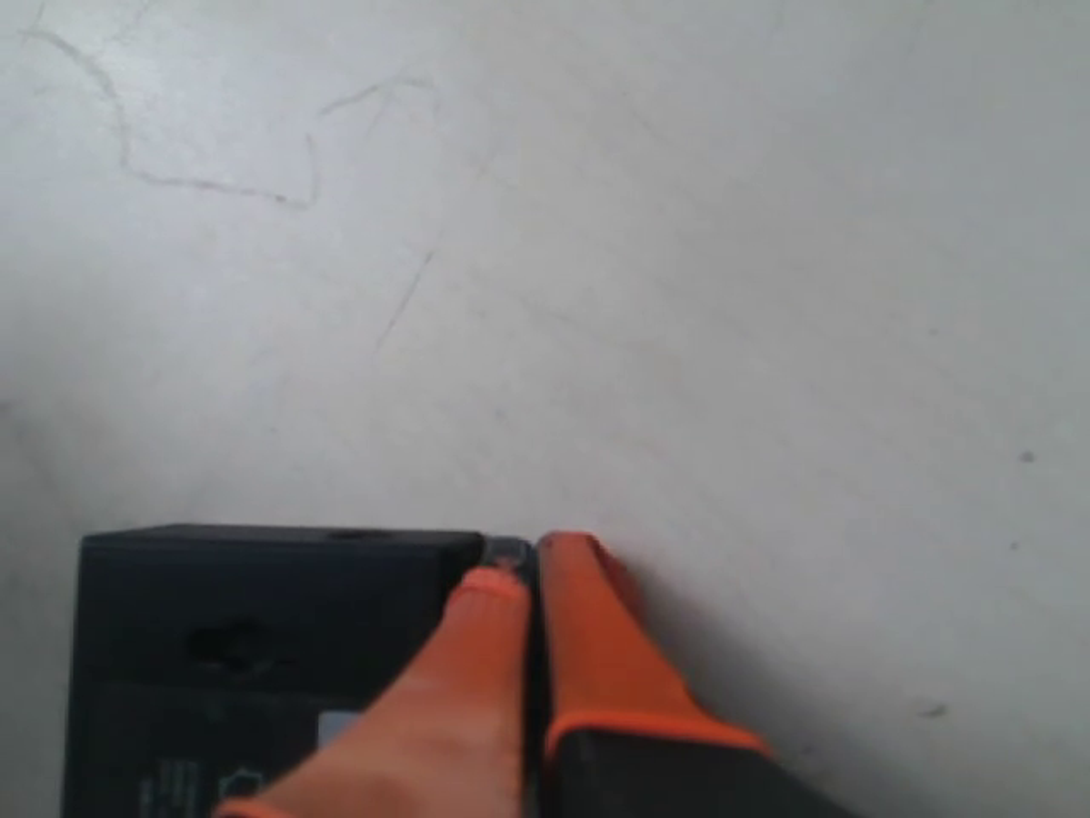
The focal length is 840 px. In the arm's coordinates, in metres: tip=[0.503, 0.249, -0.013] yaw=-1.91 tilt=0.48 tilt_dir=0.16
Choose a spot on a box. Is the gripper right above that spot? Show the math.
Box: pixel (240, 648)
Going straight down, the gripper lands at: (539, 596)
Error right in the image ≈ -0.033 m
Error up in the image ≈ -0.004 m
Image right, in the arm's axes = (cos(yaw), sin(yaw)) = (cos(-1.91), sin(-1.91)) = (-0.333, -0.943)
Image up, in the arm's axes = (-sin(yaw), cos(yaw)) = (0.943, -0.333)
Move = error right · image right + error up · image up = -0.033 · (-0.333, -0.943) + (-0.004) · (0.943, -0.333) = (0.007, 0.032) m
New position = tip + move = (0.503, 0.249) + (0.007, 0.032) = (0.510, 0.281) m
Length of the move = √(0.007² + 0.032²) = 0.033 m
Lined up (within 0.02 m)? 0.033 ≥ 0.02, so no
